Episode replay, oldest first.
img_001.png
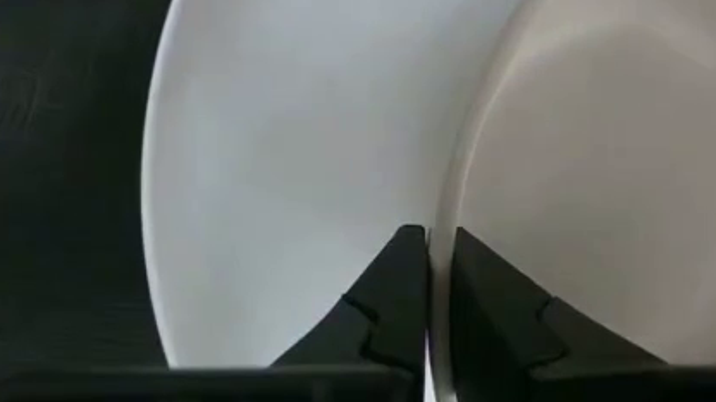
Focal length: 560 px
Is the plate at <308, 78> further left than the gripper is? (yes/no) yes
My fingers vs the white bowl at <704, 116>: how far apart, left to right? 71 millimeters right
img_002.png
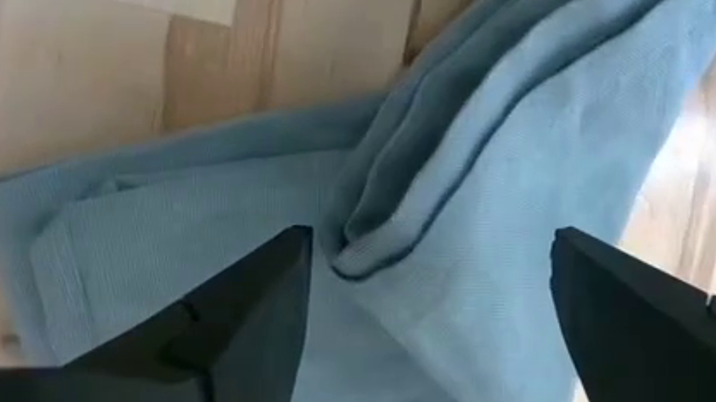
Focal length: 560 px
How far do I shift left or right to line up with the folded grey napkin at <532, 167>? 22 millimeters right
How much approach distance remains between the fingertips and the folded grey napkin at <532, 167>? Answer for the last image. 25 millimeters
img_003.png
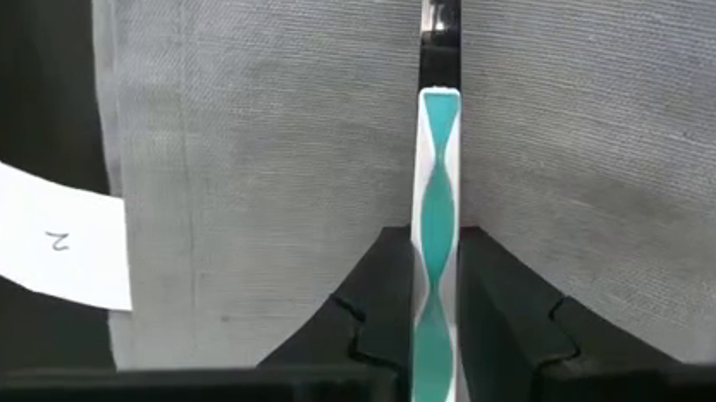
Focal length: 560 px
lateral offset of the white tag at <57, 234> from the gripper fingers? 84 millimeters left
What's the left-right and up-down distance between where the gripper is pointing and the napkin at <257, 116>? 36 millimeters left, 27 millimeters up
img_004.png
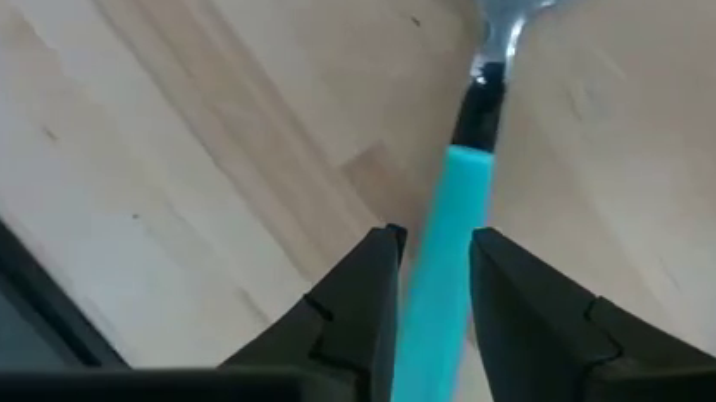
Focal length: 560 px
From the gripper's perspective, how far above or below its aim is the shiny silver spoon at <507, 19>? 44 millimeters up
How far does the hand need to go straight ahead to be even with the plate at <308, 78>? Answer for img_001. 38 millimeters
